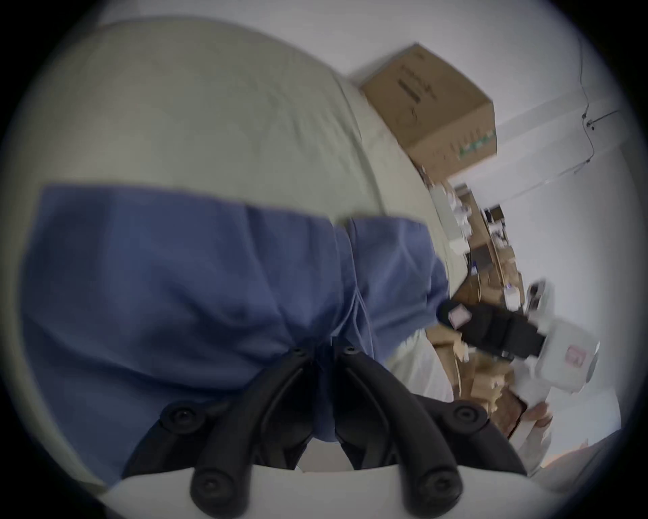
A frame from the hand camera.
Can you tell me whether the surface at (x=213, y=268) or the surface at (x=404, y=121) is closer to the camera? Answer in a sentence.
It looks like the surface at (x=213, y=268) is nearer.
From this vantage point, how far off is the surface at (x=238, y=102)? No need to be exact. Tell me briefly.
Looks like 14 cm.
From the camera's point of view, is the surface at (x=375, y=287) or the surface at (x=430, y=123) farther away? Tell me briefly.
Probably the surface at (x=430, y=123).
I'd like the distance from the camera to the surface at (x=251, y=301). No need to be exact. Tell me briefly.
11 cm, roughly.
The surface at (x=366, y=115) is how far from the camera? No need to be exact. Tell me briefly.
Estimated at 39 cm.
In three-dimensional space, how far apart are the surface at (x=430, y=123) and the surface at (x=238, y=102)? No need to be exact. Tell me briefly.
Somewhere around 78 cm.
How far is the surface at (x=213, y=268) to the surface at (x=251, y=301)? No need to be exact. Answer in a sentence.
My estimate is 3 cm.
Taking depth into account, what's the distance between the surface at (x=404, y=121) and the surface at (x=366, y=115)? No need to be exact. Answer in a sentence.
That's roughly 42 cm.
